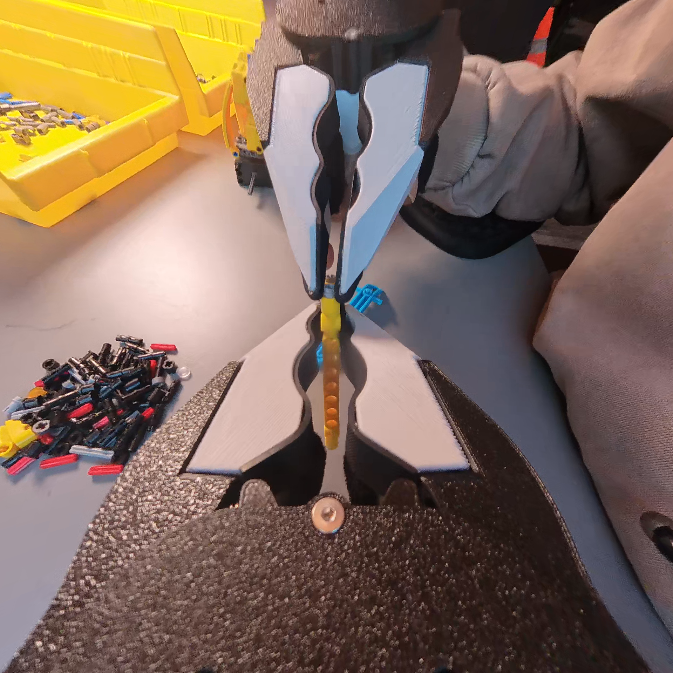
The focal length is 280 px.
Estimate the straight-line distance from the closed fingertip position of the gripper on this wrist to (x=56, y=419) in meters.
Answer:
0.17

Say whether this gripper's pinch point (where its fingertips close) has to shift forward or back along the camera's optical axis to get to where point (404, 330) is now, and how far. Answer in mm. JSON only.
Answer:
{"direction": "forward", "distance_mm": 82}

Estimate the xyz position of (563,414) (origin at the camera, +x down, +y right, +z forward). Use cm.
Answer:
(5.7, 16.6, 20.6)

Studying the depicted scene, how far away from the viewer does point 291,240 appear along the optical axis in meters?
0.11

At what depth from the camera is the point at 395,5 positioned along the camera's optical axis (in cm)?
11.8

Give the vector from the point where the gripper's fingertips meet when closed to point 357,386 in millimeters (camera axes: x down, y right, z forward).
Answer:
(34, 8, -44)

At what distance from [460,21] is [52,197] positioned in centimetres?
112.9

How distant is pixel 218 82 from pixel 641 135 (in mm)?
429

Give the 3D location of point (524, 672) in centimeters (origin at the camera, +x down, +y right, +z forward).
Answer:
(4.4, 2.4, 3.7)

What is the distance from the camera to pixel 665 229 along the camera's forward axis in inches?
5.88

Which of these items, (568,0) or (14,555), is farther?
(568,0)

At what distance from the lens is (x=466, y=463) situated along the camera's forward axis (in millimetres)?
65

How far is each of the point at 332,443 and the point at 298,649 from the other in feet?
0.33

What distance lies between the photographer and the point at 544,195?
266 millimetres

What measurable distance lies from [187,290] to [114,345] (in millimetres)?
66

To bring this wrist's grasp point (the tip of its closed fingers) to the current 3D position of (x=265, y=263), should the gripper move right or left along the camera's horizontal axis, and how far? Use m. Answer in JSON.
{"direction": "left", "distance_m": 0.066}

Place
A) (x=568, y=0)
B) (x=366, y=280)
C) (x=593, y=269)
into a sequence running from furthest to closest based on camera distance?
(x=568, y=0) → (x=366, y=280) → (x=593, y=269)

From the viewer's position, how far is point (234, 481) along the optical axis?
0.203 ft

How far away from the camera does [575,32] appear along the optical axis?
7.219 ft

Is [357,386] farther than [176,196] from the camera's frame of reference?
No

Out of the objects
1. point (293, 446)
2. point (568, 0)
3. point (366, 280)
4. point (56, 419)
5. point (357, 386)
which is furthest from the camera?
point (568, 0)

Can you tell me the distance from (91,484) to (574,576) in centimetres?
20.6

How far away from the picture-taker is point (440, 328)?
9.41 inches

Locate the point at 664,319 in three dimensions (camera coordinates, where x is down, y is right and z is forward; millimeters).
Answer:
(-9, 168, 144)

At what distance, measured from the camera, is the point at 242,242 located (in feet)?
0.89

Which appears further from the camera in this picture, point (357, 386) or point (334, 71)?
point (334, 71)

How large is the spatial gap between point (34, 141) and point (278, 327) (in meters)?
0.38
